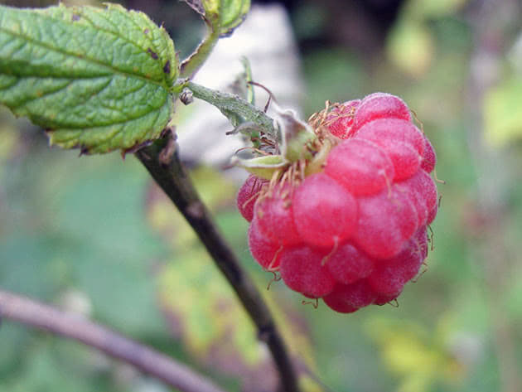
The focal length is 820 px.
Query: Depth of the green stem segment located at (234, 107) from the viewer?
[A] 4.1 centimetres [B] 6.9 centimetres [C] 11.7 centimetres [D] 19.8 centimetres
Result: [B] 6.9 centimetres
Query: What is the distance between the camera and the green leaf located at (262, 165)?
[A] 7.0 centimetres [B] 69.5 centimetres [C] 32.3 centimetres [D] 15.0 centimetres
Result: [A] 7.0 centimetres
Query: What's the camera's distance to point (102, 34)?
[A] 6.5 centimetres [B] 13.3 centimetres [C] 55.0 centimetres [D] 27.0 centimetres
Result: [A] 6.5 centimetres
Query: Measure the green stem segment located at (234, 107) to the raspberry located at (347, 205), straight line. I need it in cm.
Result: 1.3 centimetres
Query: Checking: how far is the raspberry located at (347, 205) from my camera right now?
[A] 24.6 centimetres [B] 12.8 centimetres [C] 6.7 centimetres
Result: [C] 6.7 centimetres
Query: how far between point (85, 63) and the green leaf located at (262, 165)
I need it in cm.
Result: 1.7 centimetres
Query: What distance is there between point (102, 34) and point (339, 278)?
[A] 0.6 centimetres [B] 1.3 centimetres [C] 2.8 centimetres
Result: [C] 2.8 centimetres
